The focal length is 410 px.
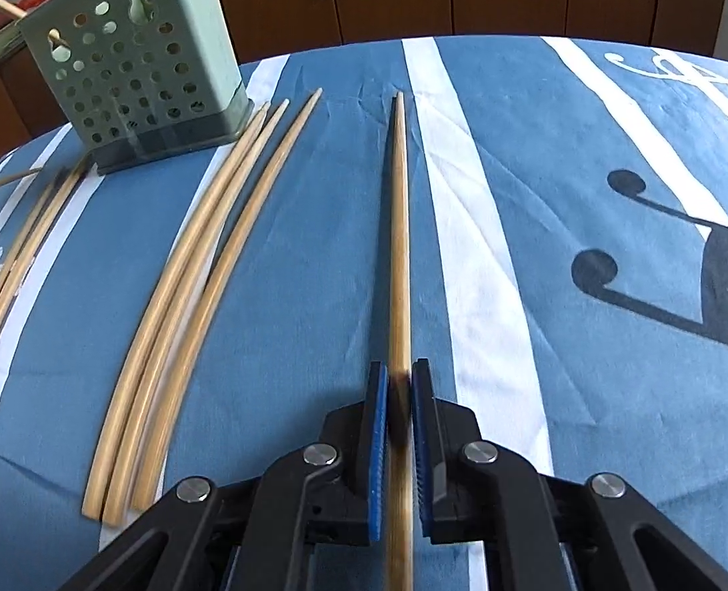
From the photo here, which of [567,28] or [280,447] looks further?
[567,28]

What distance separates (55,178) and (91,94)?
120 mm

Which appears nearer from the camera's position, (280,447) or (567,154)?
(280,447)

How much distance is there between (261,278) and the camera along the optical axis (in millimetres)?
175

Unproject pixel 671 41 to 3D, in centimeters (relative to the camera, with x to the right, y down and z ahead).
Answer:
(119.3, -99.2, 104.3)

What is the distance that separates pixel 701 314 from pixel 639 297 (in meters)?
0.032

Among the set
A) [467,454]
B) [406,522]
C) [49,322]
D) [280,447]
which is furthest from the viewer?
[49,322]

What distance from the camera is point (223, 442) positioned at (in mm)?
134

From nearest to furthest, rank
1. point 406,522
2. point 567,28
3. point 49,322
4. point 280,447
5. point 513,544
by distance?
point 513,544 < point 406,522 < point 280,447 < point 49,322 < point 567,28

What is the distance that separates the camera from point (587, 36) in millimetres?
1113

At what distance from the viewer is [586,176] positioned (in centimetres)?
18.4

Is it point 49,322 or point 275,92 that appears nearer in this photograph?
point 49,322

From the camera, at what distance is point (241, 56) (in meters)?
1.236

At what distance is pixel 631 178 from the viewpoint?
0.180 meters

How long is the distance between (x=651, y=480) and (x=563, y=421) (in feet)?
0.127

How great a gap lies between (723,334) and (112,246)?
31.1 cm

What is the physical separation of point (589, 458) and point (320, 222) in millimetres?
150

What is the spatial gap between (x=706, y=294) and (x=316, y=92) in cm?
26.7

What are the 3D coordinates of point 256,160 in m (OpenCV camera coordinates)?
(-0.066, -0.080, 0.232)

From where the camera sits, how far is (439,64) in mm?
279

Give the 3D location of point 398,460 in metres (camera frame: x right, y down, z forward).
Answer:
(0.009, 0.047, 0.111)

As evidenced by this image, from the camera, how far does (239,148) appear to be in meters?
0.233

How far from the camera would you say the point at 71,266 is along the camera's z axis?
20.7 cm
